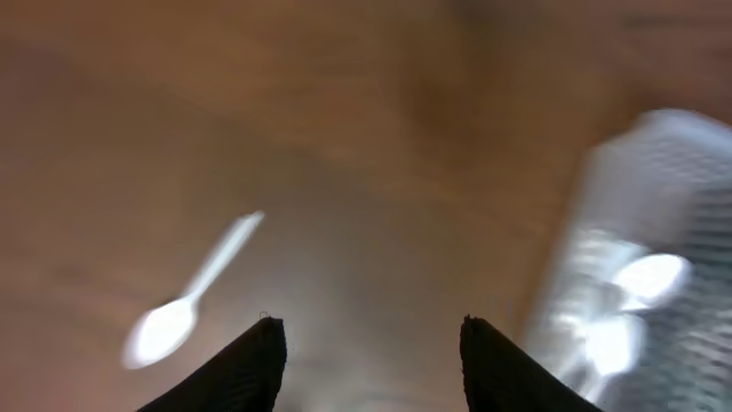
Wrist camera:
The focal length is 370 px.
### Judge whether the spot at pixel (x=627, y=290) lies more than 10 centimetres away from the camera. (Y/N)
Y

### Find the distance between the spot at pixel (x=308, y=391) and the spot at pixel (x=413, y=126).
27.9 centimetres

### distance camera the spot at pixel (x=413, y=126)
37.0 centimetres

### What is the depth value of the spot at pixel (x=308, y=391)?
35.8 centimetres

